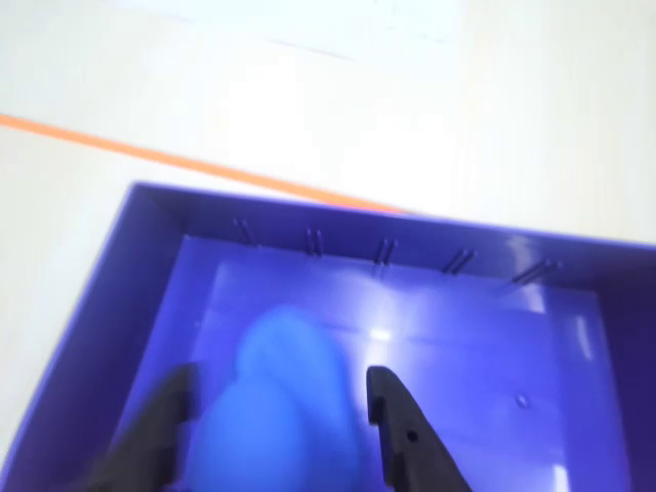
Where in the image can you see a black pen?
no black pen in view
Camera-to-blue box @ (339, 242) range? Give it in cm.
19.4 centimetres
